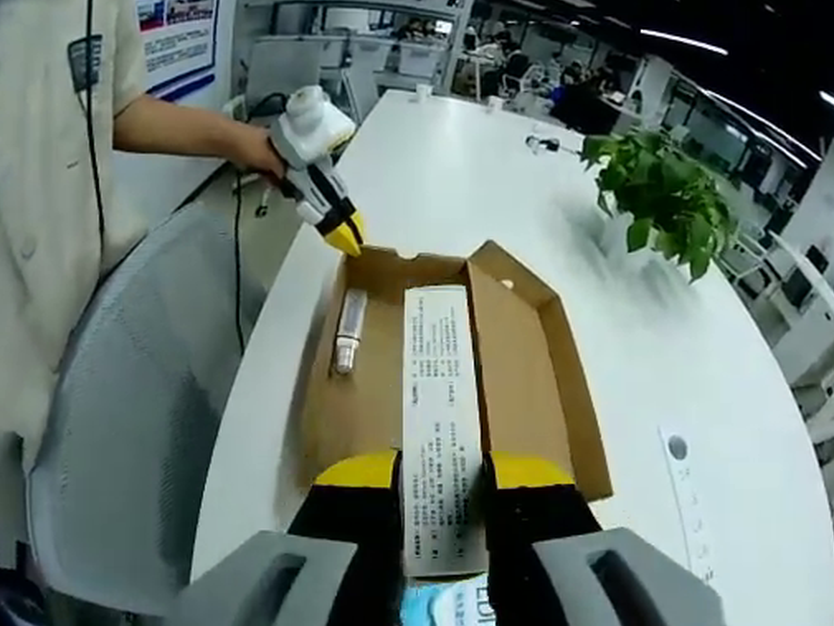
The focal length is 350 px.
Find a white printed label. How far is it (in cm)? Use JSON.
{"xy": [440, 403], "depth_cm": 11.8}
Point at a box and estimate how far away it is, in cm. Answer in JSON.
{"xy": [535, 405], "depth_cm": 36.3}
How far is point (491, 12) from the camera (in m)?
4.592
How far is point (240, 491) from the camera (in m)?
0.258
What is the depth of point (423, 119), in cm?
114.5
